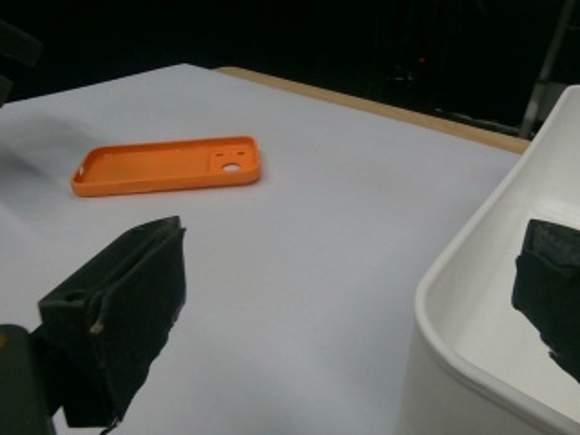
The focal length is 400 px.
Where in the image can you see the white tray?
(508, 245)

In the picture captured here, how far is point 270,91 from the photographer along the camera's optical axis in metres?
0.549

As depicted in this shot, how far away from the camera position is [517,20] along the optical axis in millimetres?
1640

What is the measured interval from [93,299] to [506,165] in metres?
0.389

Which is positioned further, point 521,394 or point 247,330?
point 247,330

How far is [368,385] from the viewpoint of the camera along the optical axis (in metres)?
0.184

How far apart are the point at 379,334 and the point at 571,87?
212 mm

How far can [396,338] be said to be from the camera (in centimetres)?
20.5

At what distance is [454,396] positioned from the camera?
0.090 meters

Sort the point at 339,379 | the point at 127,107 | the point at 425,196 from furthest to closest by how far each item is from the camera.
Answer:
1. the point at 127,107
2. the point at 425,196
3. the point at 339,379

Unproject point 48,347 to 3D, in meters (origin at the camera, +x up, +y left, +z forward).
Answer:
(-0.020, 0.038, 0.063)

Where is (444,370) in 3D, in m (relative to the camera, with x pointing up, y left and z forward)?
(-0.035, -0.036, 0.089)

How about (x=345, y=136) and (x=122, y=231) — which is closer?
(x=122, y=231)

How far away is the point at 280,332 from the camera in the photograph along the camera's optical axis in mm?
210

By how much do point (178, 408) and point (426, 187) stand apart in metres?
0.253

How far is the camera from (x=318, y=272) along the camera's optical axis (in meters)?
0.248

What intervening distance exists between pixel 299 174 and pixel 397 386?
0.209m

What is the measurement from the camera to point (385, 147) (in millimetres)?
398
